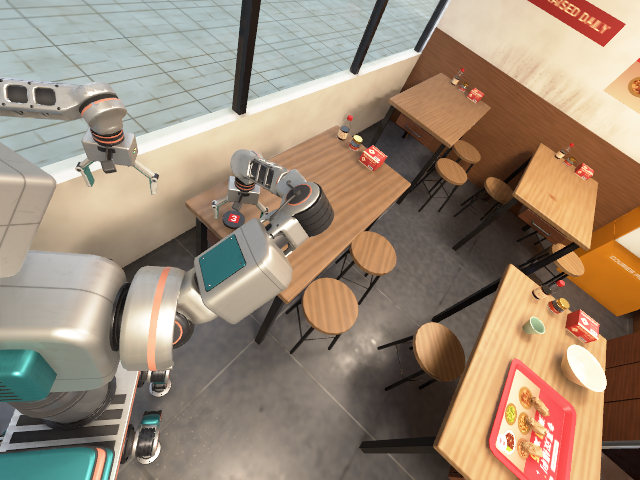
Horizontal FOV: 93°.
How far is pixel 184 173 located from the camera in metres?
1.59

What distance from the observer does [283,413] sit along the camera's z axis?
159.1 cm

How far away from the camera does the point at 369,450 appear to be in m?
1.53

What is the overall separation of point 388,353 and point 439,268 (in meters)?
0.94

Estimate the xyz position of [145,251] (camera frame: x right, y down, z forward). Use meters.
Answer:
(-1.041, 0.069, 1.805)

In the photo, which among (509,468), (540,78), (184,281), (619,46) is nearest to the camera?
(184,281)

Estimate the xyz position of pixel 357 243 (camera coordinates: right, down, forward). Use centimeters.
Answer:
(22.5, 2.1, 181.7)

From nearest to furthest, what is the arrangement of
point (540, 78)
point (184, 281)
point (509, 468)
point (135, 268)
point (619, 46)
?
point (184, 281), point (509, 468), point (135, 268), point (619, 46), point (540, 78)

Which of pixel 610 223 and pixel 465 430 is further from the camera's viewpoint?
pixel 610 223

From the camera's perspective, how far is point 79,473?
0.67 metres

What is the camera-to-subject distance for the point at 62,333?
0.46m

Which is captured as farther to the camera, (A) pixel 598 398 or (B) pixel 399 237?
(B) pixel 399 237

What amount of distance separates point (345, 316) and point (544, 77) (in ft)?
9.13

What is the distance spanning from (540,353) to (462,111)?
206.3 cm

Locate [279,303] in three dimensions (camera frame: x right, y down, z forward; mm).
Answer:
(-170, 266, 1267)

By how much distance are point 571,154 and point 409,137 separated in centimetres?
154.6

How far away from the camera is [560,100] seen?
264.0 cm

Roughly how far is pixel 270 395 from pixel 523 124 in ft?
10.46

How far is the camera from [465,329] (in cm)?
227.0

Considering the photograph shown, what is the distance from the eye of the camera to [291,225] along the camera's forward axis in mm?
608

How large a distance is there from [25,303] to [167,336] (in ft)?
0.69

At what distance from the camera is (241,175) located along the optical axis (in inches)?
34.31

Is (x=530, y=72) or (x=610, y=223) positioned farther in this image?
(x=610, y=223)
